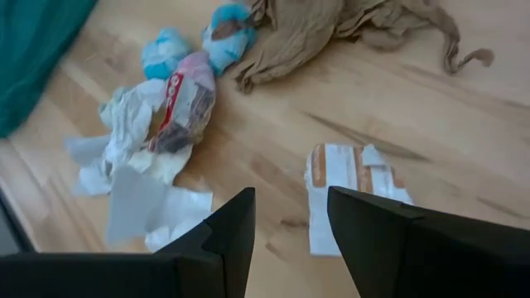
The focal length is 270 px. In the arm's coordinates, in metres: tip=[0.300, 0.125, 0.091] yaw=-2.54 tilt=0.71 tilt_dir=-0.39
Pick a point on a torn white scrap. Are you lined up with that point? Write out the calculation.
Torn white scrap: at (351, 177)
Spot straight below the gripper: (337, 202)
Gap right in the image ~ 0.013 m
Gap up in the image ~ 0.015 m
Image right, in the arm's axes = (cos(yaw), sin(yaw)) = (cos(-2.54), sin(-2.54)) = (-0.824, -0.566)
Image up, in the arm's axes = (-sin(yaw), cos(yaw)) = (0.566, -0.824)
Move = gap right * image right + gap up * image up = 0.013 * (-0.824, -0.566) + 0.015 * (0.566, -0.824) = (-0.002, -0.020) m
Target = tip + move = (0.300, 0.125) + (-0.002, -0.020) = (0.298, 0.105) m
Length of the move = sqrt((-0.002)**2 + (-0.020)**2) = 0.02010 m
Lined up (within 0.02 m)? 0.02010 >= 0.02, so no
